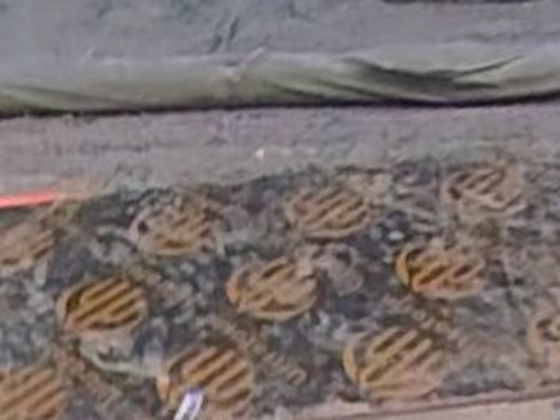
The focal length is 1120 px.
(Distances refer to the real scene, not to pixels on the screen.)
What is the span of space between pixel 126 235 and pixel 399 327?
0.420 m

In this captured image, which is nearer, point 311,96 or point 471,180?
point 471,180

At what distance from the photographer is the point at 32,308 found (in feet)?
4.684

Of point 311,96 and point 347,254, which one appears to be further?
point 311,96

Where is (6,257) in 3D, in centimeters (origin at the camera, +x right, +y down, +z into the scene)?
(-37.8, 6.6, 151.6)

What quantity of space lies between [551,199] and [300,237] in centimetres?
35.8

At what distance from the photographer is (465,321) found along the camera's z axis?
1379 millimetres

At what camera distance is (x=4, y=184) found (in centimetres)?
188.6

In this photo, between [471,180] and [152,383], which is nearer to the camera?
[152,383]

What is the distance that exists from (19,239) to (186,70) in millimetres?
498

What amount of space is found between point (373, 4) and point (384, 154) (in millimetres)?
736

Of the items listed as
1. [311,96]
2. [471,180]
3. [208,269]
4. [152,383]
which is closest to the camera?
[152,383]

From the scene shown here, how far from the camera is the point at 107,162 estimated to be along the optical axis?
6.041 ft

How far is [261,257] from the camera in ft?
4.952

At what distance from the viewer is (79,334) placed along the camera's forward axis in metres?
1.391

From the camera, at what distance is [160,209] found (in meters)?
1.607

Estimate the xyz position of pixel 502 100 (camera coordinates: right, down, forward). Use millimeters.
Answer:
(377, -187, 1945)

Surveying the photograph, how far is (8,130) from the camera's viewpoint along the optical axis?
194.0 cm

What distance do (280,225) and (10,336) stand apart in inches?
16.01

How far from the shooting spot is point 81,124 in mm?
1970

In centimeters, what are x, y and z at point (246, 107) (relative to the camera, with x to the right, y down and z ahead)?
(-6.0, -17.9, 195.9)

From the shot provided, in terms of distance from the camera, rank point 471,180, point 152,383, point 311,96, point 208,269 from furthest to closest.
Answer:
point 311,96, point 471,180, point 208,269, point 152,383

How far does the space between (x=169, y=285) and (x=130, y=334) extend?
10.1 centimetres
